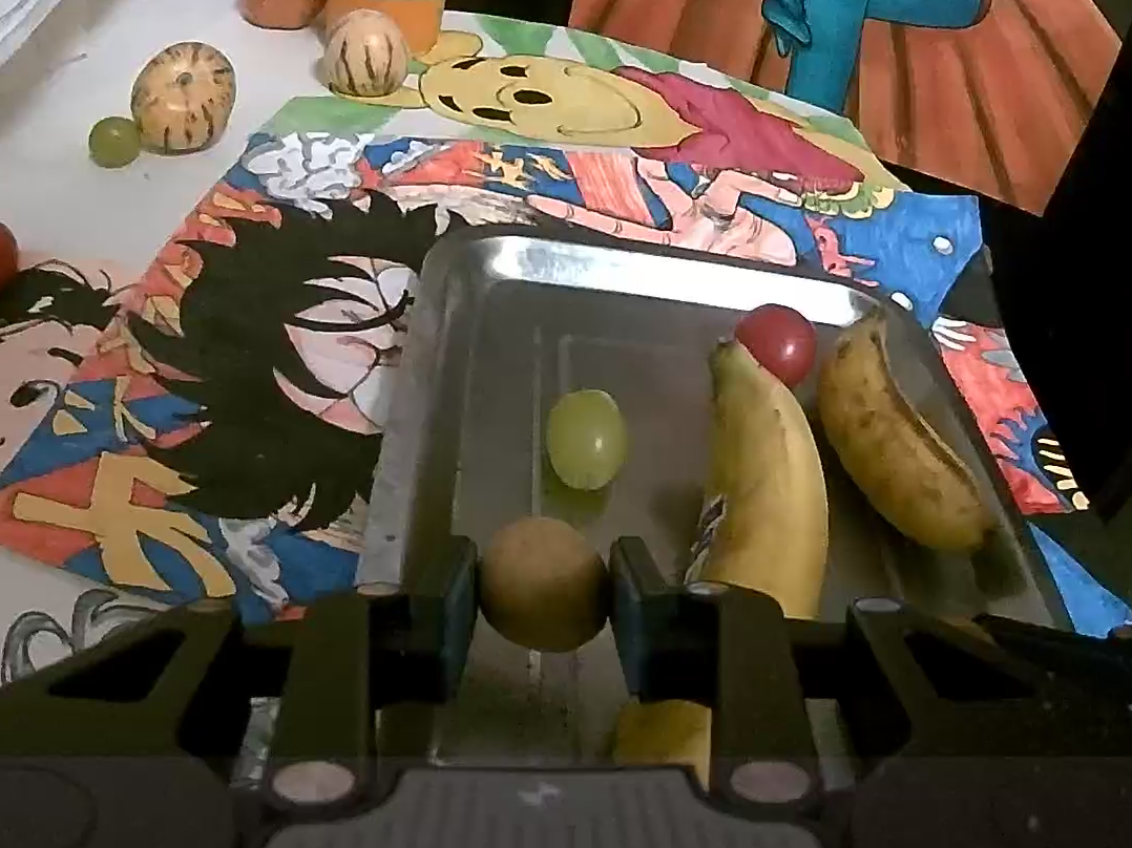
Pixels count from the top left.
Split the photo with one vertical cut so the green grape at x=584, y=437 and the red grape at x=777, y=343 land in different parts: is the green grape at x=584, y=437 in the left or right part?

Left

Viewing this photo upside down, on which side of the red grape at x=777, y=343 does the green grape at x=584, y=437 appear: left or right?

Right

